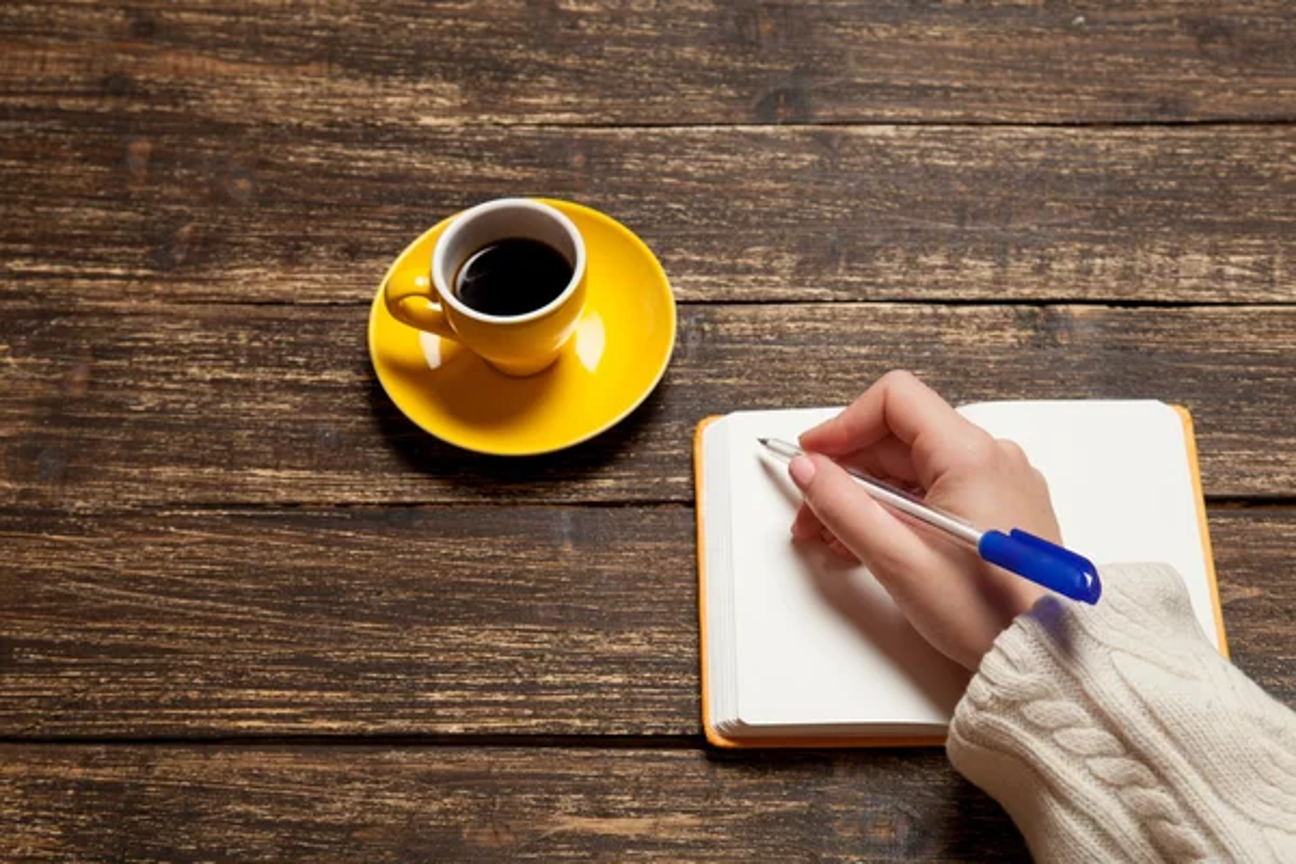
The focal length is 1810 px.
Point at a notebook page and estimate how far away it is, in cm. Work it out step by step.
Pixel: (806, 616)
Opposite edges: (724, 420), (878, 722)
Apparent size = √((878 − 724)² + (722 − 420)²) = 339 px
True size ≈ 13.5 cm
Distance from the camera = focal length × true size / apparent size = 1810 × 13.5 / 339 = 72.1 cm
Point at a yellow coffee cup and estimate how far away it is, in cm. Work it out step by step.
Pixel: (508, 277)
Opposite edges: (385, 301), (584, 271)
Apparent size = √((584 − 385)² + (301 − 271)²) = 201 px
True size ≈ 8.4 cm
Distance from the camera = focal length × true size / apparent size = 1810 × 8.4 / 201 = 75.6 cm
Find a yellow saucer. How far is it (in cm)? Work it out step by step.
Pixel: (558, 389)
Opposite edges: (396, 405), (675, 307)
Apparent size = √((675 − 396)² + (405 − 307)²) = 296 px
True size ≈ 12.7 cm
Distance from the camera = focal length × true size / apparent size = 1810 × 12.7 / 296 = 77.7 cm
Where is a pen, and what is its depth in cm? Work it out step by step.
Pixel: (986, 543)
Opposite edges: (757, 439), (1098, 590)
Apparent size = √((1098 − 757)² + (590 − 439)²) = 373 px
True size ≈ 13.6 cm
Distance from the camera = focal length × true size / apparent size = 1810 × 13.6 / 373 = 66.0 cm
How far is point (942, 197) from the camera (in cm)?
82.8
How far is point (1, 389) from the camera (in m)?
0.80
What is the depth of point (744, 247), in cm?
82.0
